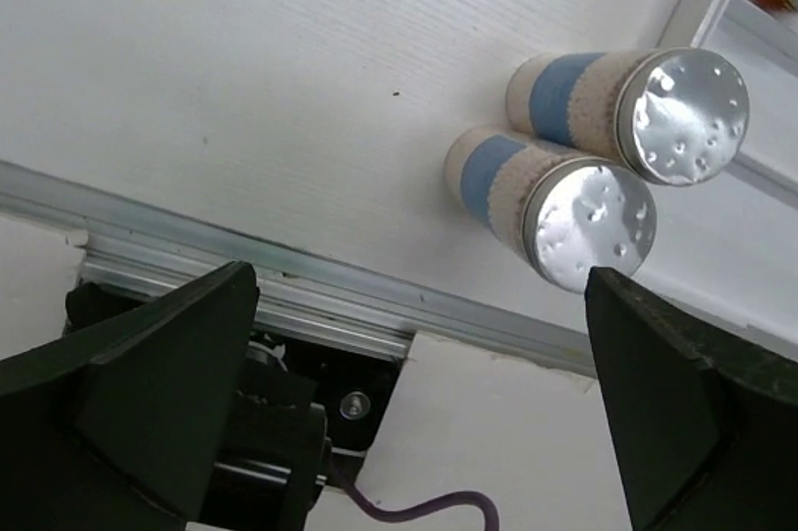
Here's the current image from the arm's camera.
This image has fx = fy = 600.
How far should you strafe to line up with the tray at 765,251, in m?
right: 0.252 m
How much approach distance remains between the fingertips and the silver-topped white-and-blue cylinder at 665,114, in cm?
10.3 cm
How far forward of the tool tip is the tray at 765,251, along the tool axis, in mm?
182 mm
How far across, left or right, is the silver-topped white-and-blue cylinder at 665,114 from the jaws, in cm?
right: 9.7 cm
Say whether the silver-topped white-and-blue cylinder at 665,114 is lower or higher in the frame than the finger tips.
higher
